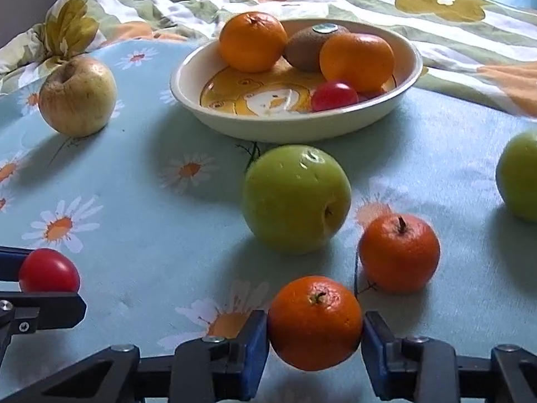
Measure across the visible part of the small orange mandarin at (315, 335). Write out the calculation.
Physical size ≈ 3.2 cm
Edge pixels: (315, 275), (315, 371)
Size in the image = 371 - 275 = 96 px
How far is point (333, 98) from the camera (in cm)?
27.2
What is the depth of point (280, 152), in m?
0.204
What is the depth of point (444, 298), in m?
0.192
